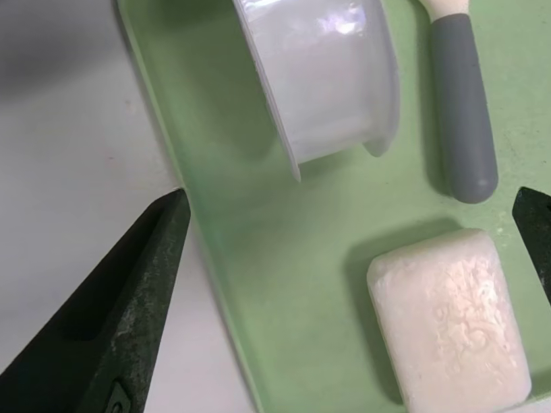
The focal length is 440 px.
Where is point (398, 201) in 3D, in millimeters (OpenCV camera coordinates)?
(63, -2, 216)

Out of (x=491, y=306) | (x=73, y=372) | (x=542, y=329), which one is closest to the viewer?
(x=73, y=372)

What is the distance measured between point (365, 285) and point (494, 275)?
62mm

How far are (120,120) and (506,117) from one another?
19.2cm

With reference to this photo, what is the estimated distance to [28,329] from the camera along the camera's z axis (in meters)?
0.234

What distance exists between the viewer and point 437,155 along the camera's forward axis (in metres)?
0.213

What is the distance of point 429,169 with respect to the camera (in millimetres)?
213

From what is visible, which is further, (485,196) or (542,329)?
(542,329)

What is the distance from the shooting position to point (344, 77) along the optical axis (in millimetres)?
120

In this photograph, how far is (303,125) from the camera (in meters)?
0.126

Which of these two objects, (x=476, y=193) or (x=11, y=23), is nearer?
(x=476, y=193)

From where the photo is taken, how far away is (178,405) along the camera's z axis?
0.761 ft

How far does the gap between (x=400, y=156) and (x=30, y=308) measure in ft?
0.667

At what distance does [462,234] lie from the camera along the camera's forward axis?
7.56 inches

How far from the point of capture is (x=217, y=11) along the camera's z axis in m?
0.213

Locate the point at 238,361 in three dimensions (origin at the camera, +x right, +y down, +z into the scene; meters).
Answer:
(-0.019, 0.081, 0.228)

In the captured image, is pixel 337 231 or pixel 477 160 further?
pixel 337 231

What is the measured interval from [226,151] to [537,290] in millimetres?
176

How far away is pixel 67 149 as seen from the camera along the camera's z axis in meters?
0.225

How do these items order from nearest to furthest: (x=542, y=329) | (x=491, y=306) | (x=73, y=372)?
(x=73, y=372) < (x=491, y=306) < (x=542, y=329)

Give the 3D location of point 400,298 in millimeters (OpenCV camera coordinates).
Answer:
(57, 41, 190)

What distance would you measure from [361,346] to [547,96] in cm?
15.9

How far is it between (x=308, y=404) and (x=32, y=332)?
0.148m
